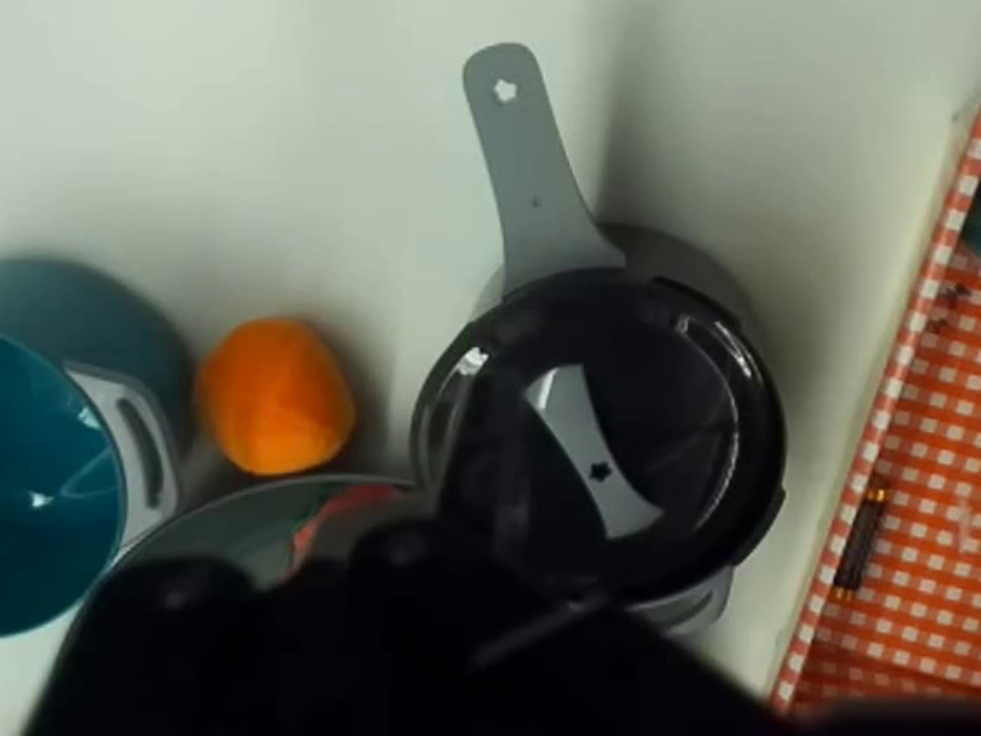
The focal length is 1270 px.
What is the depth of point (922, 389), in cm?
46.4
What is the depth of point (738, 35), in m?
0.442
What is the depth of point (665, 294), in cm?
37.7
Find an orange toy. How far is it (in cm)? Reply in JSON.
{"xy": [275, 403], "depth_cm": 44.0}
